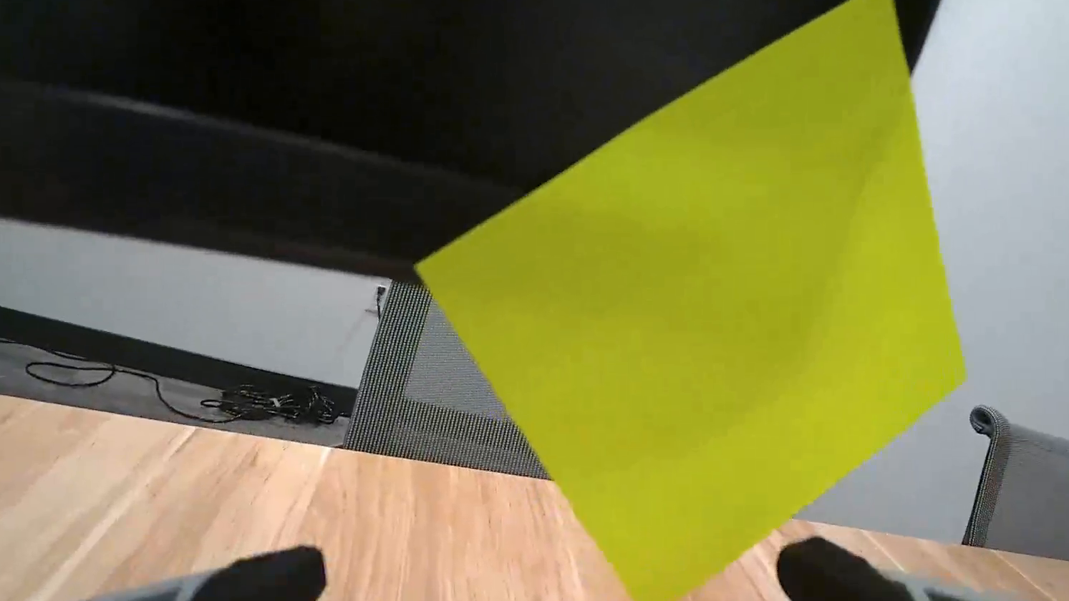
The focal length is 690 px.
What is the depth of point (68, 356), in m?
2.228
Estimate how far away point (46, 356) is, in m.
2.168
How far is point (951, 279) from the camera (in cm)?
180.5
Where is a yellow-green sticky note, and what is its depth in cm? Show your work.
Pixel: (710, 317)
Opposite edges: (530, 442), (926, 187)
Span in pixels = sqrt((926 - 530)**2 + (442 - 187)**2) = 471 px
Physical span ~ 7.4 cm
Depth = focal length * physical span / span in pixels = 690 * 7.4 / 471 = 10.8 cm
